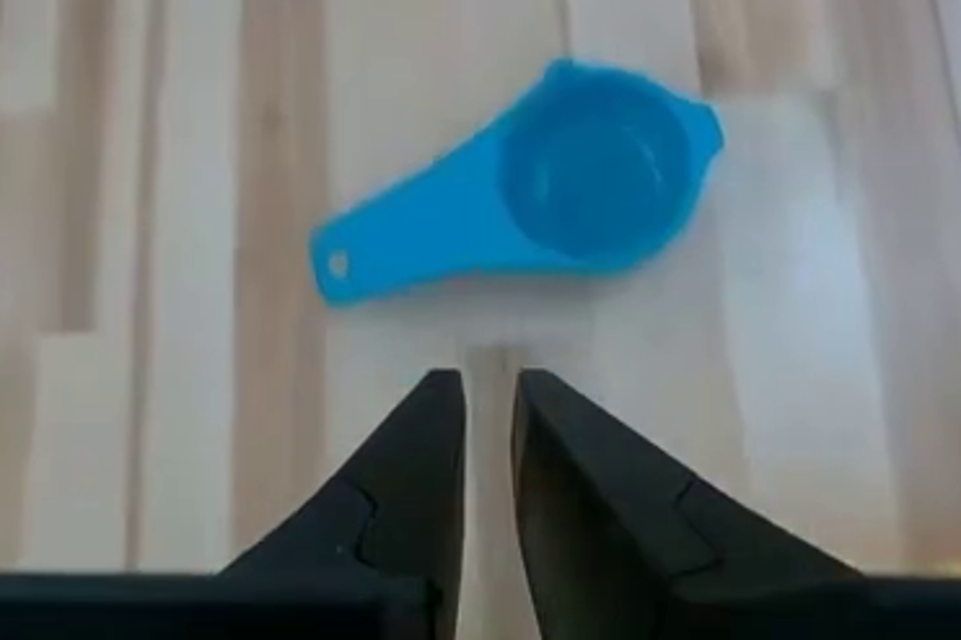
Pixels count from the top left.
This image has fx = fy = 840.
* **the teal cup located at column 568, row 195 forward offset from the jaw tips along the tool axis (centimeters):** 18.9
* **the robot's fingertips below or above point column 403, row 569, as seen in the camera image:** above
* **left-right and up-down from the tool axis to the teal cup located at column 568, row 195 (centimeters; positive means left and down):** -4.4, 2.5
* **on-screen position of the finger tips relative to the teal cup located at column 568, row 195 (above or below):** below
